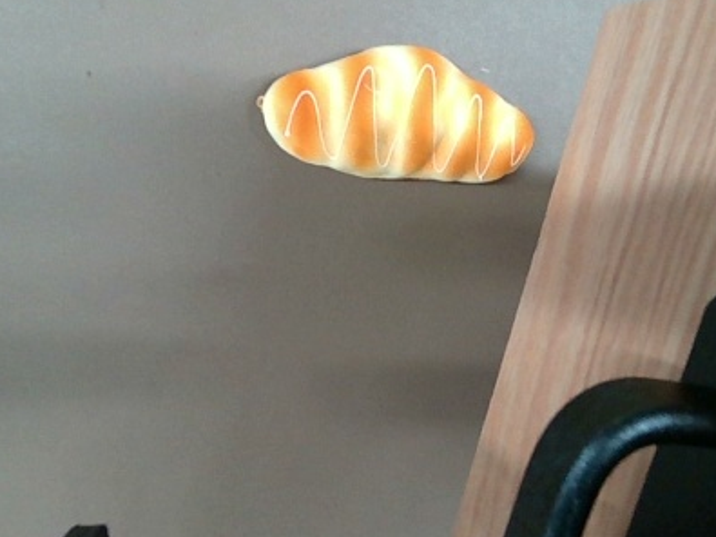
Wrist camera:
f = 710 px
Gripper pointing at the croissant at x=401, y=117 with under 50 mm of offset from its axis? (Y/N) N.
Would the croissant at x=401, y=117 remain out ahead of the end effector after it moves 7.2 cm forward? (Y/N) Y.
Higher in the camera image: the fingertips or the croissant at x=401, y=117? The croissant at x=401, y=117.
